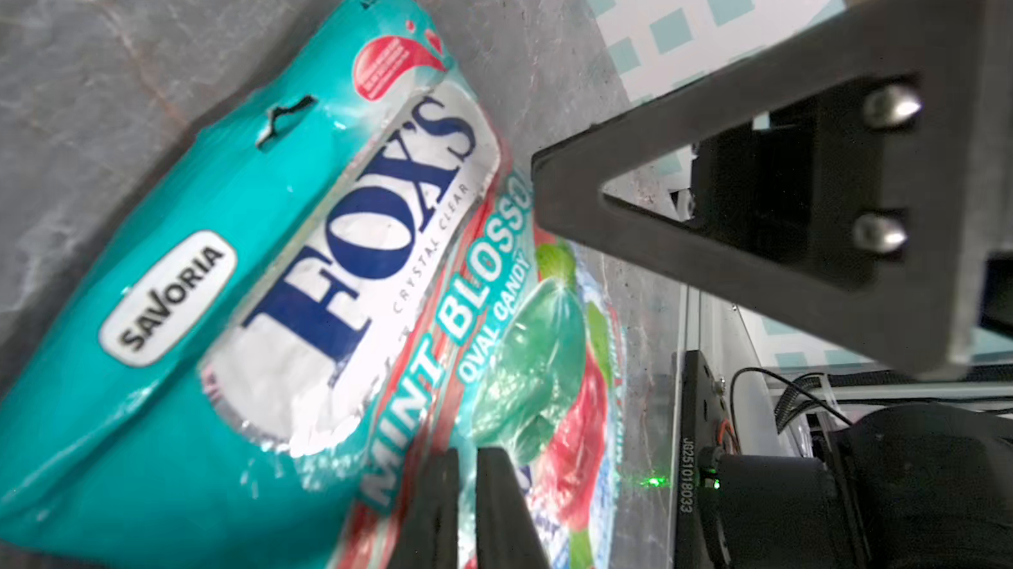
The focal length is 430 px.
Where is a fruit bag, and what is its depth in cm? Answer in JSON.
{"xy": [330, 314], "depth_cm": 7.8}
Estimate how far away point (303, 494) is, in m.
0.07
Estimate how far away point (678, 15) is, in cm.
40.0
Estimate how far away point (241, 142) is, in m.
0.08
